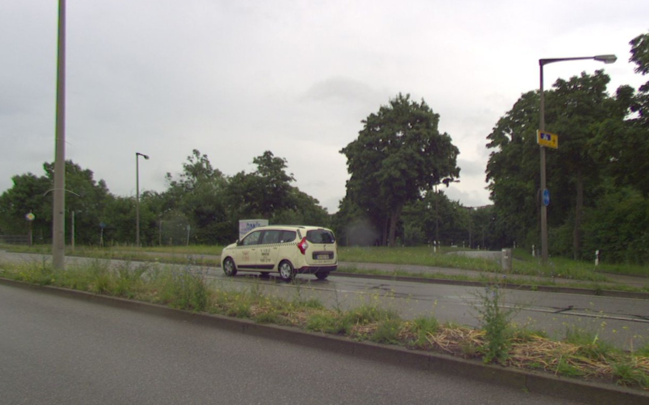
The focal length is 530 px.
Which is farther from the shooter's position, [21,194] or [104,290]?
[21,194]

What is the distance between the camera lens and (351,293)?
13.4m

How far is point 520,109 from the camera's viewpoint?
43.9m

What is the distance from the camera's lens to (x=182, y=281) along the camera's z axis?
9964 millimetres

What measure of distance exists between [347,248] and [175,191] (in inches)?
2214

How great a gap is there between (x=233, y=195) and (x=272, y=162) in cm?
529

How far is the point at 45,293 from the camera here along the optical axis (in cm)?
1225

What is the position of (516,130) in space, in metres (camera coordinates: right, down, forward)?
(16.12, -5.88, 43.50)

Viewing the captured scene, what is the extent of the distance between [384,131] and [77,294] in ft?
127

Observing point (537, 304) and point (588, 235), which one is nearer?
point (537, 304)

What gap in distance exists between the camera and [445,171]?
44.7 m

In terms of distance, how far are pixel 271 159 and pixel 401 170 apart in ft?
52.0

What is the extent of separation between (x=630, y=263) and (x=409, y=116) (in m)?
23.0

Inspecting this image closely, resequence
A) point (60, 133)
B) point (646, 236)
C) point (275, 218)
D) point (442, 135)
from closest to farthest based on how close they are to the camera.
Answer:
point (60, 133)
point (646, 236)
point (442, 135)
point (275, 218)

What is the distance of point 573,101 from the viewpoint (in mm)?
34726

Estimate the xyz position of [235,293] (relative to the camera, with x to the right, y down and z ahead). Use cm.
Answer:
(-143, 143, 856)

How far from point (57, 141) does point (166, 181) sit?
59490mm

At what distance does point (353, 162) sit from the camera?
157 ft

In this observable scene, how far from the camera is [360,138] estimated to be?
5007 cm

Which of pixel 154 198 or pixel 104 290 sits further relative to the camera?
pixel 154 198

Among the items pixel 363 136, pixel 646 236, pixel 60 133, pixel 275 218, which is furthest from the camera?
pixel 275 218

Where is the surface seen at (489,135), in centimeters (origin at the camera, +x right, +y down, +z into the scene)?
(1510, -595, 4740)

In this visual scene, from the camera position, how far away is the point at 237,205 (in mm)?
54634
